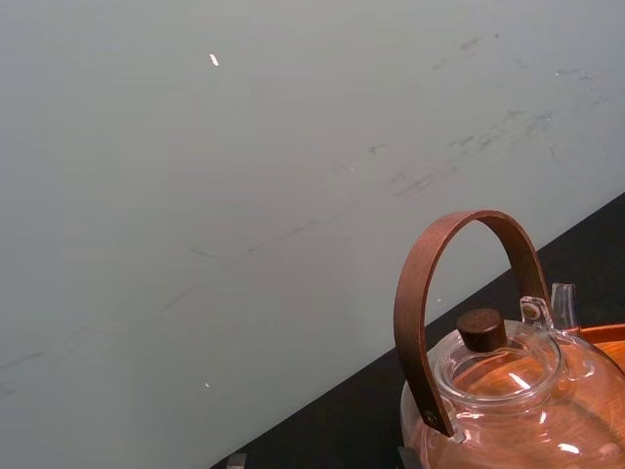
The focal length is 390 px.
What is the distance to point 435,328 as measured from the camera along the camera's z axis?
450 mm

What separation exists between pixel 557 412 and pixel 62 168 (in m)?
0.409

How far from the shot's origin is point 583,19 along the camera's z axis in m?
0.449

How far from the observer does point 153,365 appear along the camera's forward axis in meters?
0.397

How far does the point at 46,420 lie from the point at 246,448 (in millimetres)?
205

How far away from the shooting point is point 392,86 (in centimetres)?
39.7

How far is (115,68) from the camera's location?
1.095 feet

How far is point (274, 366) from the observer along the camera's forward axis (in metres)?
0.432

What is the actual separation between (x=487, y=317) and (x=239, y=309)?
263mm

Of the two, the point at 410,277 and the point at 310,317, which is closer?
the point at 410,277

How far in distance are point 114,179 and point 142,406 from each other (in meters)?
0.237

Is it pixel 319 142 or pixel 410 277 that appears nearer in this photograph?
pixel 410 277

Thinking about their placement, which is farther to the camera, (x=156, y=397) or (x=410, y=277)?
(x=156, y=397)

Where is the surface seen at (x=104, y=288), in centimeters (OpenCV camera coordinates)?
(-20.3, 5.2, 37.0)

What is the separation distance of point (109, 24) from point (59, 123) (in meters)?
0.095

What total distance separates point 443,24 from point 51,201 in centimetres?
41.6

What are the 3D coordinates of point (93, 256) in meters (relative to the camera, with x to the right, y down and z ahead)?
(-0.210, 0.021, 0.363)

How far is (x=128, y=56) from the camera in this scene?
333 millimetres

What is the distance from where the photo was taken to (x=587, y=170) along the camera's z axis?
0.512 metres

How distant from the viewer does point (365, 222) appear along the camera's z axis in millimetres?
421

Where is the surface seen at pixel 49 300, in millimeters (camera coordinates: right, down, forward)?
(-251, 62, 361)
